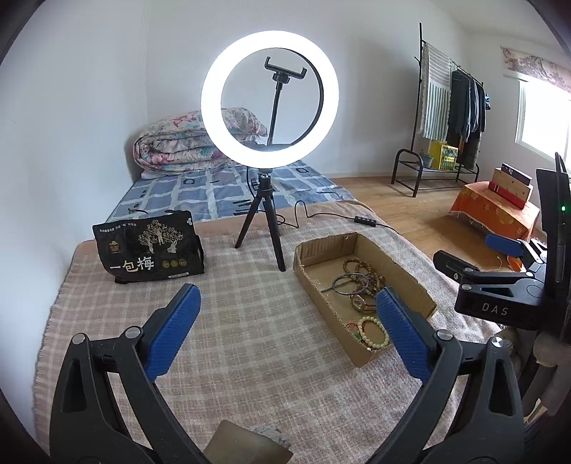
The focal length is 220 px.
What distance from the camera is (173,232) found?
390 mm

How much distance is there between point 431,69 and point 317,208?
1.88m

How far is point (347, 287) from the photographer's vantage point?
41.5cm

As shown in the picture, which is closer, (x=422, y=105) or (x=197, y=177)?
(x=197, y=177)

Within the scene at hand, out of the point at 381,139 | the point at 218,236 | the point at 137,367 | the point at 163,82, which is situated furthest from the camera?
the point at 381,139

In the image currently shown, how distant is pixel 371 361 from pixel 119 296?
0.50 metres

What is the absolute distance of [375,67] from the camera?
1.55 metres

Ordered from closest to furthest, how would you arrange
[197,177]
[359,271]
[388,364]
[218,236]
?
[388,364] < [359,271] < [218,236] < [197,177]

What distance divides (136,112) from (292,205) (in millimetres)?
1143

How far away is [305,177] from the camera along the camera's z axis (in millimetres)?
1049

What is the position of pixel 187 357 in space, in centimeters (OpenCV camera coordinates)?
(-15.6, 20.9, 27.6)

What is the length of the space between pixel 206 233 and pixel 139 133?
105.0 centimetres

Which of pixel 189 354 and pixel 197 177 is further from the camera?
pixel 197 177

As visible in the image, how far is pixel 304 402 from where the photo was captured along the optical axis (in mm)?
229

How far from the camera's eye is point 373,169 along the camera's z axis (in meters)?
2.11

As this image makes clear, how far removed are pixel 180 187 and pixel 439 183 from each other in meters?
2.62

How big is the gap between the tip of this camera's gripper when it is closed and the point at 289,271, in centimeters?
34.3

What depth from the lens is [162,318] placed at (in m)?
0.07

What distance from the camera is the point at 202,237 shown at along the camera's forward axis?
1.829ft

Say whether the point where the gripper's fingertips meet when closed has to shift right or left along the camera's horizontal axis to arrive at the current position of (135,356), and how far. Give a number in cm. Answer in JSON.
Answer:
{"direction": "left", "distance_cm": 4.7}

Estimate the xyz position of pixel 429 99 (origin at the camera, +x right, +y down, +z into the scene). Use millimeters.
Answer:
(1276, -1119, 1417)

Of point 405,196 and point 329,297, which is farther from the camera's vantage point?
point 405,196

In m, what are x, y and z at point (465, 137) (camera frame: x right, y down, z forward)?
(1.793, -0.870, 1.526)

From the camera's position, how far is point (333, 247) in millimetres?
482

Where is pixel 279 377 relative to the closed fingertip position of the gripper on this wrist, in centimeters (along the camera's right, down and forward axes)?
(-1.0, 18.6, 13.3)

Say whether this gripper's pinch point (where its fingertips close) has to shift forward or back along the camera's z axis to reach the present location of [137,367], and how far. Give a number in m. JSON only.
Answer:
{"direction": "back", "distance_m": 0.088}

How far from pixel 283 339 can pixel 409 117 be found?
98.13 inches
